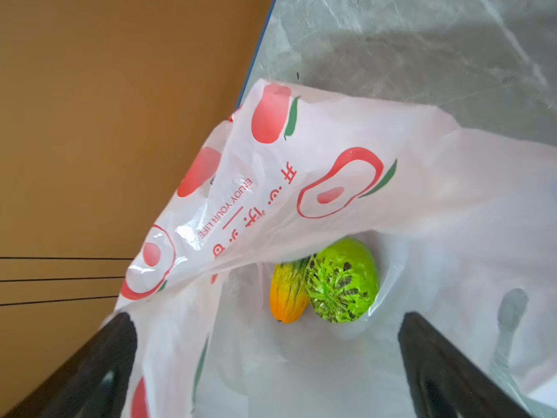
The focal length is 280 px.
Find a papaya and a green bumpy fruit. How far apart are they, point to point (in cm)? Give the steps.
Papaya: pixel (287, 290), depth ≈ 30.1 cm
Green bumpy fruit: pixel (340, 274), depth ≈ 24.1 cm
Difference in the image plane ≈ 5.6 cm
Depth difference = 30.1 − 24.1 = 6.0 cm
Total distance = √(difference in the image plane² + depth difference²) = √(5.6² + 6.0²) = 8.2 cm
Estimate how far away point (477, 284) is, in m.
0.228
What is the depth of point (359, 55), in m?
0.356
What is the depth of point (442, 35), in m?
0.290
